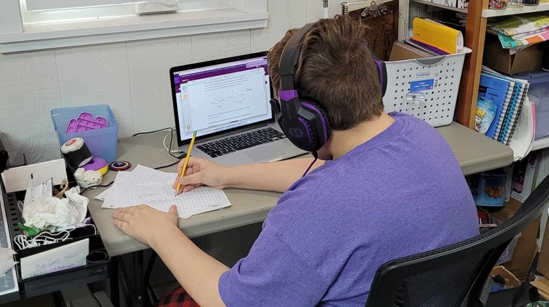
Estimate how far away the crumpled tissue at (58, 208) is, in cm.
126.3
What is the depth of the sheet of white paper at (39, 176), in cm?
147.8
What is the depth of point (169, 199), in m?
1.474
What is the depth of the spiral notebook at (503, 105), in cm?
190.9
